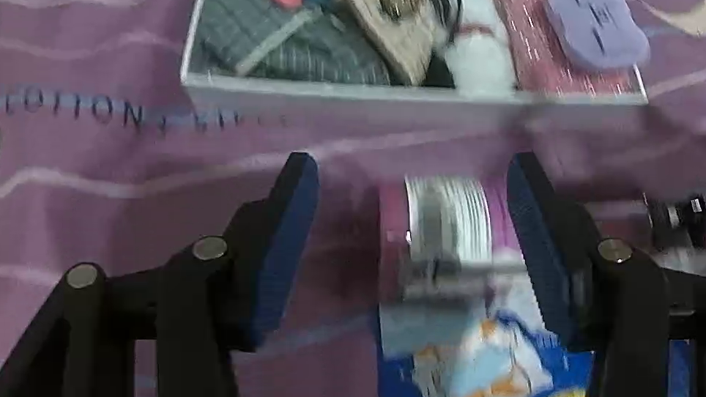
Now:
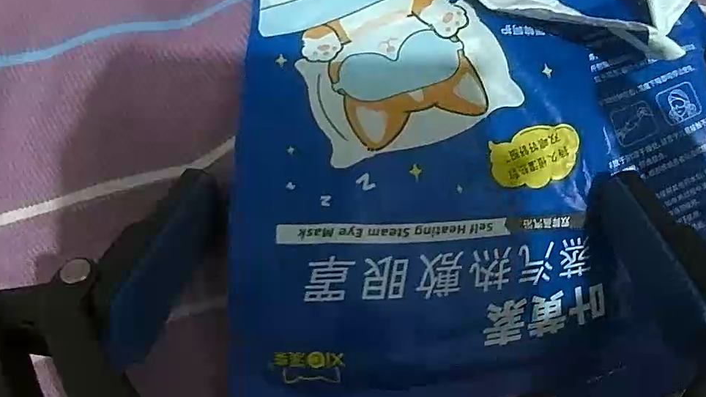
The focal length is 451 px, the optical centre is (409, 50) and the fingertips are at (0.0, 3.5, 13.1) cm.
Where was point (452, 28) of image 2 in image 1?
[508, 347]
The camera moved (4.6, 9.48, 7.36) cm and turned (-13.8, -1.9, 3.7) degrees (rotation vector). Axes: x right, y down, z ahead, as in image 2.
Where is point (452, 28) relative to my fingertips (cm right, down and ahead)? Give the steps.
In image 1: (508, 347)
Lens distortion: too large to triangulate
Depth by eye ≈ 12.3 cm
Right of the camera = (x − centre x) × depth / focal length = (452 − 409) × 12.3 / 451 = 1.2 cm
Down from the camera = (y − centre y) × depth / focal length = (28 − 50) × 12.3 / 451 = -0.6 cm
From the fingertips = (right, down, depth) − fingertips = (1.2, -0.6, 12.3) − (0.0, 3.5, 13.1) = (1.2, -4.1, -0.8) cm
Would closing now pinch that exact spot? no
